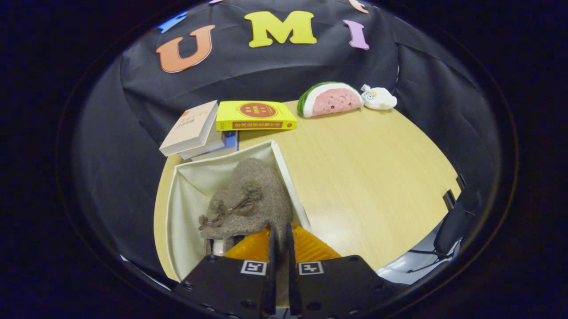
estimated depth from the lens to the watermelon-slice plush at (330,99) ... 0.477 m
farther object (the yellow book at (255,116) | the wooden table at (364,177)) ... the yellow book
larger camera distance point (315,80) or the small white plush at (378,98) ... point (315,80)
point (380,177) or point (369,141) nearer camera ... point (380,177)
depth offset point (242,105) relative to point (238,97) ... -0.187 m
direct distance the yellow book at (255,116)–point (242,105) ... 0.101 m
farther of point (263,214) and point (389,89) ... point (389,89)
